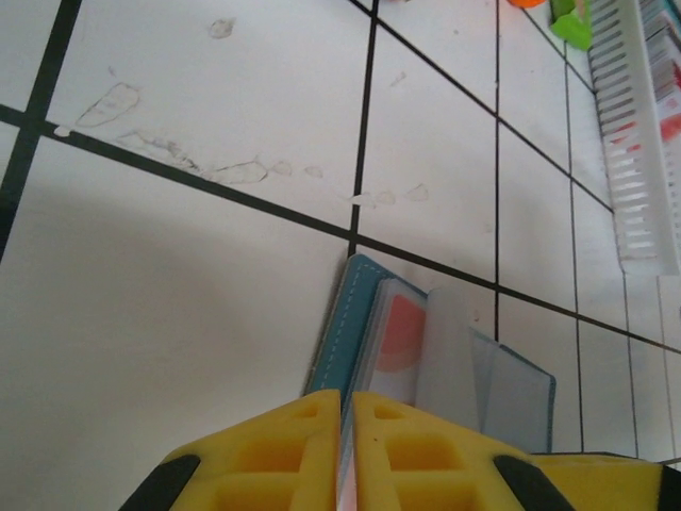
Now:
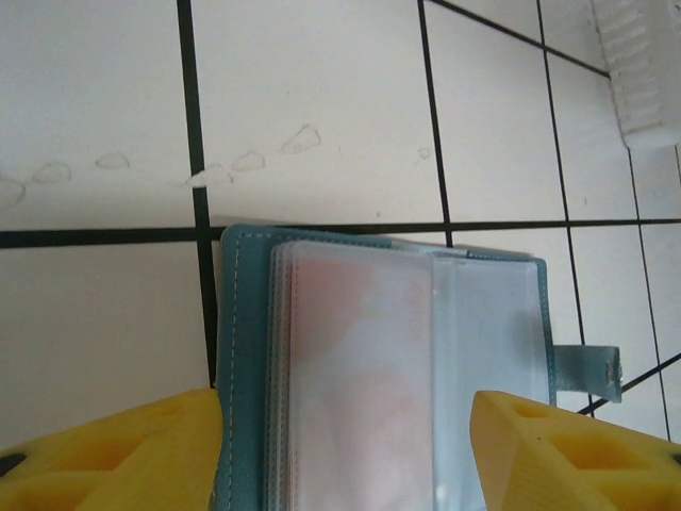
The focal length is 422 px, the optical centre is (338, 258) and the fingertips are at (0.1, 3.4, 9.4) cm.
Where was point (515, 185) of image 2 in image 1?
[543, 273]
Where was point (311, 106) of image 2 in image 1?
[426, 172]
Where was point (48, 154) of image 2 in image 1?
[283, 155]
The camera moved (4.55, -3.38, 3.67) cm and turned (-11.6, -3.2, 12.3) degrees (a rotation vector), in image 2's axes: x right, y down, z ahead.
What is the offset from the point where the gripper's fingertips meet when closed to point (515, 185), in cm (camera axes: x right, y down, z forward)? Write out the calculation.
Same point in image 1: (543, 273)
Lens distortion: small
With the camera's turn undone = (543, 273) rotated by (11.6, 3.2, -12.3) degrees = (567, 137)
Shift in x = 567 - 515 = 52 px
Pixels from centre = 567 - 338 = 229 px
Depth = (focal length · move right - pixels from centre · move ahead) / shift = (422 · 4.55 - 229 · 3.67) / 52 = (1920.1 - 840.43) / 52 = 1079.67 / 52 = 20.8 cm
Right of the camera = (x - centre x) · depth / focal length = (515 - 338) · 20.8 / 422 = 8.7 cm
Down from the camera = (y - centre y) · depth / focal length = (185 - 258) · 20.8 / 422 = -3.6 cm
Offset = (right, down, depth) - fingertips = (8.7, -3.6, 20.8) - (0.1, 3.4, 9.4) = (8.6, -7.0, 11.4) cm
Between the fingers? no
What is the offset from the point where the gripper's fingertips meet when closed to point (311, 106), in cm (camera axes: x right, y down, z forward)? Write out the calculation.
Same point in image 1: (426, 172)
Lens distortion: small
With the camera's turn undone = (426, 172) rotated by (11.6, 3.2, -12.3) degrees = (426, 55)
Shift in x = 426 - 311 = 115 px
Pixels from centre = 426 - 338 = 88 px
Depth = (focal length · move right - pixels from centre · move ahead) / shift = (422 · 4.55 - 88 · 3.67) / 115 = (1920.1 - 322.96) / 115 = 1597.14 / 115 = 13.9 cm
Right of the camera = (x - centre x) · depth / focal length = (311 - 338) · 13.9 / 422 = -0.9 cm
Down from the camera = (y - centre y) · depth / focal length = (106 - 258) · 13.9 / 422 = -5.0 cm
Offset = (right, down, depth) - fingertips = (-0.9, -5.0, 13.9) - (0.1, 3.4, 9.4) = (-1.0, -8.4, 4.5) cm
Between the fingers? no
